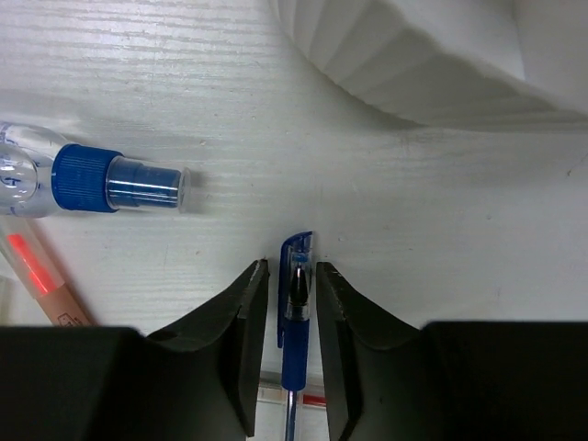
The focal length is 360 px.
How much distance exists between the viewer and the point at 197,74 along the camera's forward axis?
13.3 centimetres

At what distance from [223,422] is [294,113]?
10.5 centimetres

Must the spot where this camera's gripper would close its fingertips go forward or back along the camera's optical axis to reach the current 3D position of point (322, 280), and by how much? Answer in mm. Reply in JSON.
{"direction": "back", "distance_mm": 30}

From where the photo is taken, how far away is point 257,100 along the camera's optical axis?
136mm

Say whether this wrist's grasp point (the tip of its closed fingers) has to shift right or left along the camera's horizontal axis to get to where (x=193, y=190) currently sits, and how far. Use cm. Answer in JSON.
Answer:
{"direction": "left", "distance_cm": 3.8}

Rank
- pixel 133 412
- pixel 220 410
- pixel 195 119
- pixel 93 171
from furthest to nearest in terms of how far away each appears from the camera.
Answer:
pixel 195 119 > pixel 93 171 > pixel 220 410 > pixel 133 412

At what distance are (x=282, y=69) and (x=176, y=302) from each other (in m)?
0.103

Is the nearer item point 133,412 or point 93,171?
point 133,412

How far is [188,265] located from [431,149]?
0.108 meters

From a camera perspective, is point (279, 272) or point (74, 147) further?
point (279, 272)

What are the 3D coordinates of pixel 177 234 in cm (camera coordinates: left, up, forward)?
(4.6, -0.6, 14.6)

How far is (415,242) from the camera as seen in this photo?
15.0 cm

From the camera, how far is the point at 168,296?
0.152 m

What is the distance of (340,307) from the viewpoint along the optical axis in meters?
0.093

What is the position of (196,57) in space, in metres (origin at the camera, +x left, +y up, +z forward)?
(0.035, 0.059, 0.132)

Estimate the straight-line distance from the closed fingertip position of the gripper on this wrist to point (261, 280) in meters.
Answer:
0.027

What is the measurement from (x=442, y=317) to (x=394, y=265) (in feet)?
0.111

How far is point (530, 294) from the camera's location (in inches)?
6.20

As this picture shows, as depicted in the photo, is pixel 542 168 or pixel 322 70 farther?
pixel 542 168

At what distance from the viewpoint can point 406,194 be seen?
14.5cm

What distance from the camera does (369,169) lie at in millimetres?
143

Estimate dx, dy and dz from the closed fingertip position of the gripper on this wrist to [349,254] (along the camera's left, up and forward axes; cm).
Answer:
(-2.4, 0.6, 0.1)

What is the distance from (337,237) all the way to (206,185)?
57 mm

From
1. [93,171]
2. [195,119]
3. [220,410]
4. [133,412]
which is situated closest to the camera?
[133,412]

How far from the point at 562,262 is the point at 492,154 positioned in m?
0.059

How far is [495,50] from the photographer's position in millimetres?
134

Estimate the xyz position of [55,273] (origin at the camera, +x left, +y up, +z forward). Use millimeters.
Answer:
(95, -22, 144)
